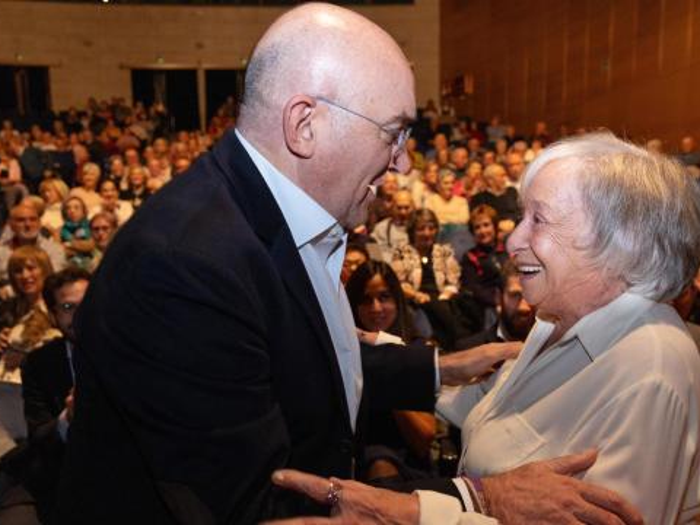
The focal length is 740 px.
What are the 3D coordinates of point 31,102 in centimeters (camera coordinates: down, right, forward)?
(-395, -787, 1868)

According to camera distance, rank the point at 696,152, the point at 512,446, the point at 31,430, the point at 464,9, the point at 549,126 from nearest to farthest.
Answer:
the point at 512,446, the point at 31,430, the point at 696,152, the point at 549,126, the point at 464,9

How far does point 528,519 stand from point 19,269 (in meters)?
3.84

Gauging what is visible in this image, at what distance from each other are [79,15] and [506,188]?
48.3 feet

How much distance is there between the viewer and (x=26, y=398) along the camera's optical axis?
2746 millimetres

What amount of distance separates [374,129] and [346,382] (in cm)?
42

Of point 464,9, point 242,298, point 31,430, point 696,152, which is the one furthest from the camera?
point 464,9

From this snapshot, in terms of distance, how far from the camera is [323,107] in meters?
1.17

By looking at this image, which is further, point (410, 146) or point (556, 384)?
point (410, 146)

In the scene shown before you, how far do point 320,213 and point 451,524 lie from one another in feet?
1.69

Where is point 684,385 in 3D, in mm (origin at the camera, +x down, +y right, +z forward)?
(202, 549, 1203)

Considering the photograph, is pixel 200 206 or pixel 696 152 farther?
pixel 696 152

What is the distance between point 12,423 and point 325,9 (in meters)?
2.57

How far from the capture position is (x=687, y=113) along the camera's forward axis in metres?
10.4

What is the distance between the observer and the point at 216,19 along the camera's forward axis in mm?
19219

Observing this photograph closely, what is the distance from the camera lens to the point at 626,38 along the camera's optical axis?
11.8 meters

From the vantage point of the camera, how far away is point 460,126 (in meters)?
13.8

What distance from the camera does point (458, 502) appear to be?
1123mm

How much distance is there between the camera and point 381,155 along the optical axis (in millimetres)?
1237

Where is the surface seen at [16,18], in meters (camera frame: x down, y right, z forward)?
(-5.86, -7.99, 18.14)

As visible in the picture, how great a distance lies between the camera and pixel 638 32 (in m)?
11.5

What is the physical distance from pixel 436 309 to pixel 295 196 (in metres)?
3.71

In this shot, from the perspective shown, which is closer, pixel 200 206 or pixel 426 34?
pixel 200 206
